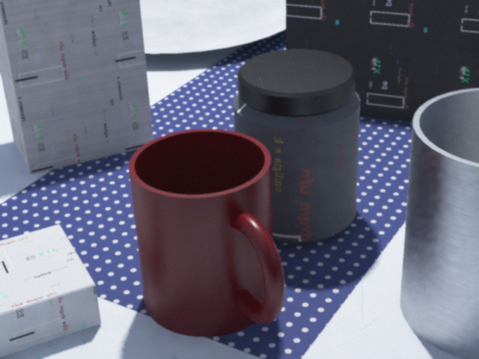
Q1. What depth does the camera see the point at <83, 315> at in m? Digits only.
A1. 0.456

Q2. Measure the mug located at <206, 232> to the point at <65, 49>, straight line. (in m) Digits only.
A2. 0.224

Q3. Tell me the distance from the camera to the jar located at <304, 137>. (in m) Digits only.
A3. 0.481

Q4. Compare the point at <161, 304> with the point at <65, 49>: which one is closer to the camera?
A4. point at <161, 304>

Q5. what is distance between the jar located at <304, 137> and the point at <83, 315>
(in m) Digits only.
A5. 0.157

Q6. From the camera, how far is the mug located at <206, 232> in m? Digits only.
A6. 0.419

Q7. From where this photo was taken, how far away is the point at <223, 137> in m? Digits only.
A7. 0.470

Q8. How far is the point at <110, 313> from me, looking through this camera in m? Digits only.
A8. 0.473

